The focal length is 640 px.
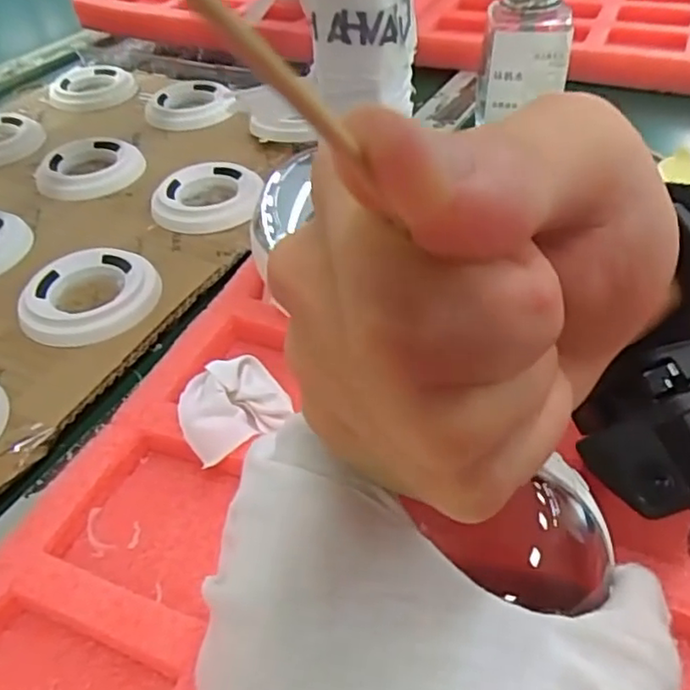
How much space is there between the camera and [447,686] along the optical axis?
4.54 inches

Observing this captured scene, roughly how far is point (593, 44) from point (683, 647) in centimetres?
51.6

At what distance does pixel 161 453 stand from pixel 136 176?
0.254 m

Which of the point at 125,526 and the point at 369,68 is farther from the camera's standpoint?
the point at 369,68

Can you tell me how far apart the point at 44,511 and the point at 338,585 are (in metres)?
0.141

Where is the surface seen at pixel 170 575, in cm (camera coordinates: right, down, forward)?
(-5.8, 7.7, 21.2)

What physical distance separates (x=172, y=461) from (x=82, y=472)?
0.032 m

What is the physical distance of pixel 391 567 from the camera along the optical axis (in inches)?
4.88

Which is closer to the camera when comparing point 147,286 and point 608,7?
point 147,286

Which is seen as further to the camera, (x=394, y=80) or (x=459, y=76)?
(x=459, y=76)

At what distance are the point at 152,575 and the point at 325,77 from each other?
27.6cm

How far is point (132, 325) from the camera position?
32.2 centimetres

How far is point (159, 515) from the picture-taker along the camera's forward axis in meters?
0.230

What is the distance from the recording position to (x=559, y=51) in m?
0.417

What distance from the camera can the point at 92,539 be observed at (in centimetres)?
22.2

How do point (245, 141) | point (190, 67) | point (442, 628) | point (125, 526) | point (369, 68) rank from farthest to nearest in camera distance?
point (190, 67), point (245, 141), point (369, 68), point (125, 526), point (442, 628)

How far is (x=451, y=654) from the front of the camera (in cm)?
11.9

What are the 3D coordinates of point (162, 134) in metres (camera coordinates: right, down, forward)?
(-0.139, -0.161, 0.487)

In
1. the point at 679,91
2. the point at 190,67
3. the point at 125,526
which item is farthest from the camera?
the point at 190,67

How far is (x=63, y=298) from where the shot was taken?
0.340 meters

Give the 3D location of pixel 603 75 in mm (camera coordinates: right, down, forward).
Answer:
(214, -222, 527)

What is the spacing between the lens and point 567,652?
129 millimetres

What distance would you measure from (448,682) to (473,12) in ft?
2.204
